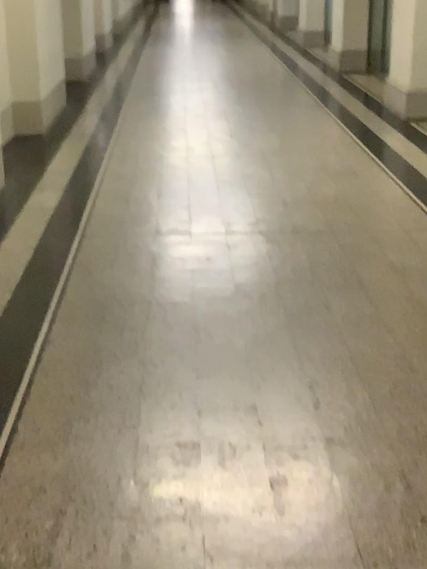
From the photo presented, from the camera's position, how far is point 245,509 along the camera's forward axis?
100 inches

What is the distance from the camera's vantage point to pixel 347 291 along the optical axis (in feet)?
13.4

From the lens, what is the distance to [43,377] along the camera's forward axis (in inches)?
130

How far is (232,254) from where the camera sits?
14.9 feet

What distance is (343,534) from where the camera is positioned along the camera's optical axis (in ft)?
8.02

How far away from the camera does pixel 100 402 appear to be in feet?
10.2

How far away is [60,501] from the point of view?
2.58 m

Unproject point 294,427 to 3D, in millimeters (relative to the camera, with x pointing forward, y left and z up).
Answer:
(2972, -265, -466)

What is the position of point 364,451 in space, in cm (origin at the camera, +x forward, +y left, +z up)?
(283, -47, -52)

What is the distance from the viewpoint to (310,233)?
4.83 meters

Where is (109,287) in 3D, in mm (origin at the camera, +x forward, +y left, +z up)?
(4143, 490, -13)

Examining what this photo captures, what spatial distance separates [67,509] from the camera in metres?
2.54
